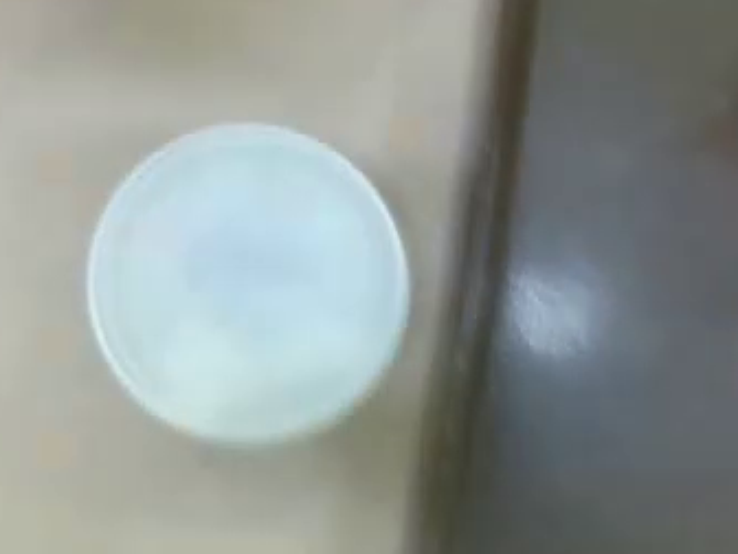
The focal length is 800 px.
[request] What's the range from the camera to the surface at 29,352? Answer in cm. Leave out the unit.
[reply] 32.0
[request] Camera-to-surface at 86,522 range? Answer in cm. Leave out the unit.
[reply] 32.5
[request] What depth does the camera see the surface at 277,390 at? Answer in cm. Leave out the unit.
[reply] 32.2
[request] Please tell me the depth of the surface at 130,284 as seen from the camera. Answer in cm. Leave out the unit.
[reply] 30.5
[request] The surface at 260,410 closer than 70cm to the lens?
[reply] yes
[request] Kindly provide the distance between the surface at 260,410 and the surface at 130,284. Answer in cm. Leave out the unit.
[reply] 7.3
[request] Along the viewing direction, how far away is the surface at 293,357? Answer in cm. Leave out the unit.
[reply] 32.3
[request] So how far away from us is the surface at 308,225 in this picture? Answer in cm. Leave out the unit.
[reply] 31.8
